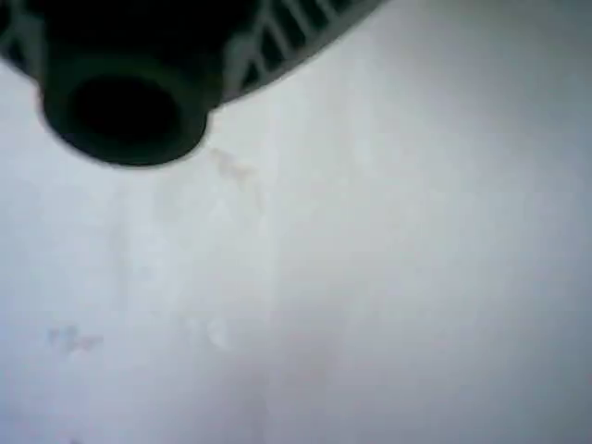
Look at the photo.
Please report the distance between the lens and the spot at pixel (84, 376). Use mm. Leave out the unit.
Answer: 226
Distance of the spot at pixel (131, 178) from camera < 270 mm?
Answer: yes
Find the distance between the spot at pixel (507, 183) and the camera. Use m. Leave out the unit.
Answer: 0.226
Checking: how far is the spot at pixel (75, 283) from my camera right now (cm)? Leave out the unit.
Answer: 21.6
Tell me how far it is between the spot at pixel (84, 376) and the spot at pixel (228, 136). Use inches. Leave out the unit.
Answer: 6.0
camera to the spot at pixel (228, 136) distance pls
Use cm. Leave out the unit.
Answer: 20.8
